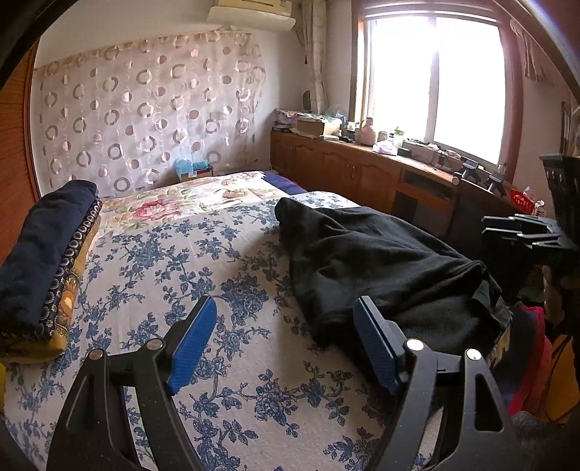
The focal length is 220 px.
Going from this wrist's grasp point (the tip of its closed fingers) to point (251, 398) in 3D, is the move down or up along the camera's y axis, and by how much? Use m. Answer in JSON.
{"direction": "down", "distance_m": 0.079}

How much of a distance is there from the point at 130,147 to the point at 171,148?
38.1 cm

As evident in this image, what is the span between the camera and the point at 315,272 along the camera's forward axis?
0.227 m

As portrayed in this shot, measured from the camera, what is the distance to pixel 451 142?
3.823 ft

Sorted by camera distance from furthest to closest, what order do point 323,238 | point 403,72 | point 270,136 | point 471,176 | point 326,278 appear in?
point 270,136
point 403,72
point 471,176
point 323,238
point 326,278

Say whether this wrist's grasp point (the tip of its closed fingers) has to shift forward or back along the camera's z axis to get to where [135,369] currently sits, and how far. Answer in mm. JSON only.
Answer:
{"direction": "back", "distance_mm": 76}

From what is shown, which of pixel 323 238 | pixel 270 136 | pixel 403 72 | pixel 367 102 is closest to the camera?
pixel 323 238

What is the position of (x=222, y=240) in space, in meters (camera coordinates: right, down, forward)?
(-0.089, -0.006, 0.312)

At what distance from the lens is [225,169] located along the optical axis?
202.3 centimetres

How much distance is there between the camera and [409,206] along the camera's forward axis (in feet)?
4.446

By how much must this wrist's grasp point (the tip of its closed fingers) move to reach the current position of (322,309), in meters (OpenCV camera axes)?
(0.033, 0.021, 0.056)

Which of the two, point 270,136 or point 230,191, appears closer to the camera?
point 230,191

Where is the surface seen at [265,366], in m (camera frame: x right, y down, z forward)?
(-0.015, 0.098, 0.162)

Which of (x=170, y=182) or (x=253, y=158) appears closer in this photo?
(x=170, y=182)

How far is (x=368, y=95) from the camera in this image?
1.582m

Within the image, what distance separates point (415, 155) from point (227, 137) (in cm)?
161.0

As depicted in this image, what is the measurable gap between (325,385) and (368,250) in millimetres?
137

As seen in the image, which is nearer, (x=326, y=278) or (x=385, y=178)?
(x=326, y=278)

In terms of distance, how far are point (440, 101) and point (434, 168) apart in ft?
1.964

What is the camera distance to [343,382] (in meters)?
0.150

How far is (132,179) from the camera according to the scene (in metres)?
1.566

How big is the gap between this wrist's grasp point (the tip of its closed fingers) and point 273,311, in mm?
88

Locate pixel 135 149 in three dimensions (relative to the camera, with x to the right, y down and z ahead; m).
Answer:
(-1.253, -0.797, 1.467)

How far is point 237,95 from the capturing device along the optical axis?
1706mm

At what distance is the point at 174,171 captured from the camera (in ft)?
5.816

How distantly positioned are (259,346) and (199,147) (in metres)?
2.030

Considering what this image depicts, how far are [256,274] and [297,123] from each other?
6.235ft
